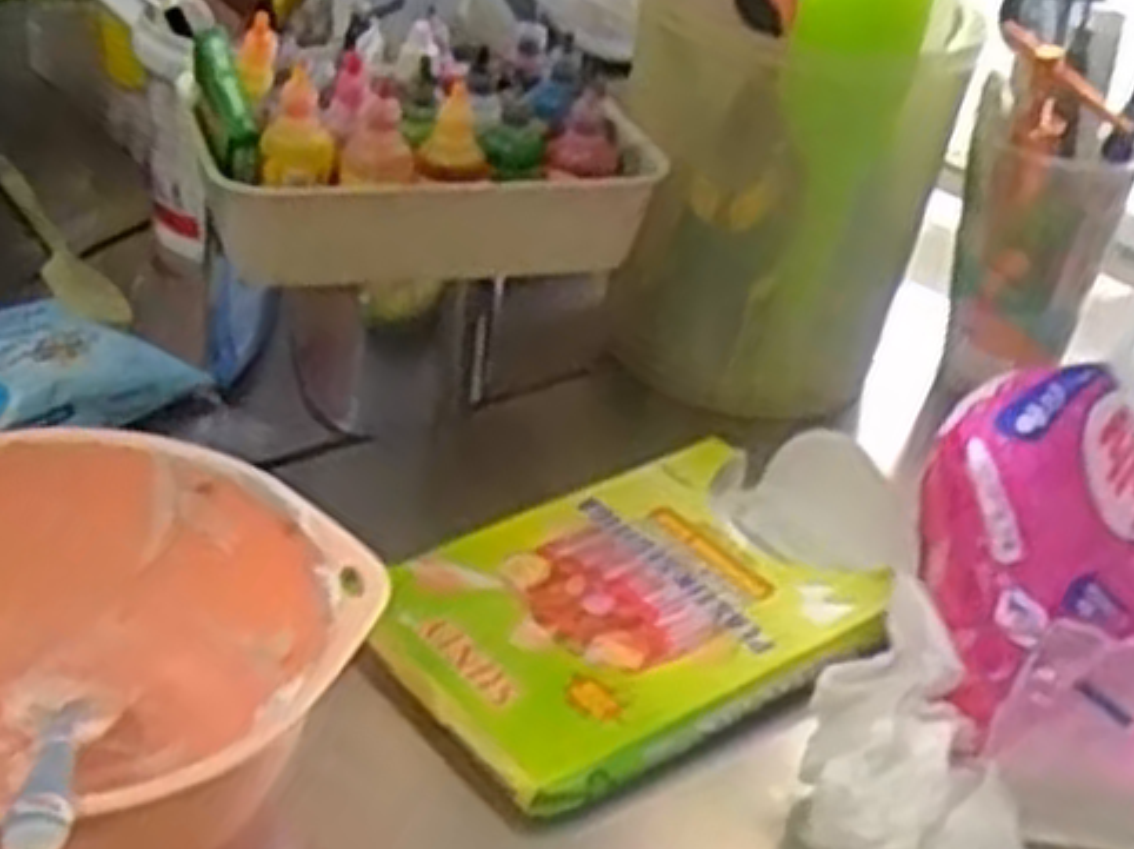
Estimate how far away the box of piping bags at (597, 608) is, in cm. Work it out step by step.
Edges: (418, 706), (890, 497)
Actual size: about 19.9 cm
Size in pixels = sqrt((890 - 418)^2 + (706 - 497)^2) = 516 px
Focal length: about 1660 px
Distance = focal length * actual size / size in pixels = 1660 * 19.9 / 516 = 64.0 cm
